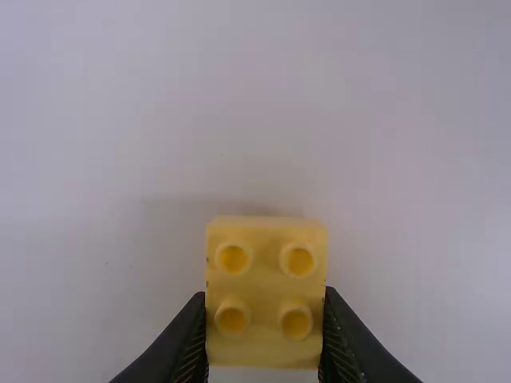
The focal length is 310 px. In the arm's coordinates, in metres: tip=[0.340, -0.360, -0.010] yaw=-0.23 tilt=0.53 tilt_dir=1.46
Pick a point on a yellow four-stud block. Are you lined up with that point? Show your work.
Yellow four-stud block: pixel (266, 291)
Going straight down, the gripper lands at: (263, 307)
Offset right in the image ≈ 0.002 m
Offset up in the image ≈ 0.008 m
Image right, in the arm's axes = (cos(yaw), sin(yaw)) = (cos(-0.23), sin(-0.23)) = (0.974, -0.228)
Image up, in the arm's axes = (-sin(yaw), cos(yaw)) = (0.228, 0.974)
Move = offset right * image right + offset up * image up = 0.002 * (0.974, -0.228) + 0.008 * (0.228, 0.974) = (0.004, 0.007) m
Target = tip + move = (0.340, -0.360) + (0.004, 0.007) = (0.344, -0.353) m
Length of the move = sqrt(0.004^2 + 0.007^2) = 0.008 m
Lined up (within 0.02 m)? 0.008 < 0.02, so yes
